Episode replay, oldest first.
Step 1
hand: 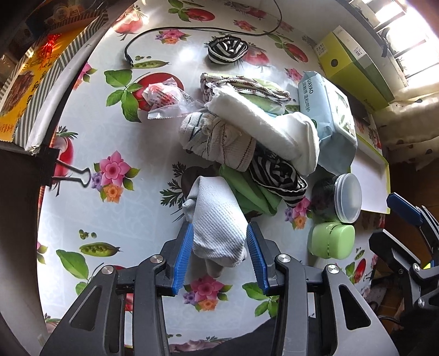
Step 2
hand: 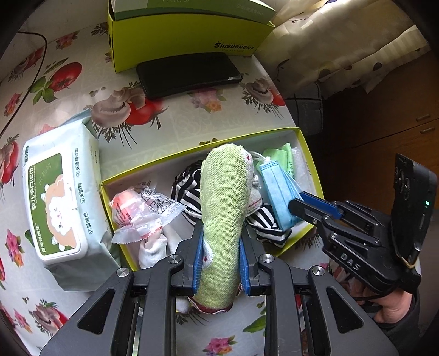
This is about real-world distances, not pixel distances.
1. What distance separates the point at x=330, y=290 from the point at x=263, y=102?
29.1 centimetres.
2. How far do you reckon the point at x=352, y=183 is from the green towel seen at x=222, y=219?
96.4 centimetres.
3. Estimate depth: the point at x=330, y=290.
5.2 centimetres.
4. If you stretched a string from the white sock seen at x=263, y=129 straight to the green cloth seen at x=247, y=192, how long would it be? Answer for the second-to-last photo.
6.8 centimetres.
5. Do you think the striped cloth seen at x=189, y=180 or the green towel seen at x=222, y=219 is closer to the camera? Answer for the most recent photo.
The green towel.
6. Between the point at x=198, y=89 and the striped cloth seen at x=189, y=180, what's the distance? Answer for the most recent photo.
14.8 centimetres.
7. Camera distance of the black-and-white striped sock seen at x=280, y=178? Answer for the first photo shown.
16.9 centimetres.
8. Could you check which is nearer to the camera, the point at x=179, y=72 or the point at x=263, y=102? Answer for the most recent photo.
The point at x=179, y=72.
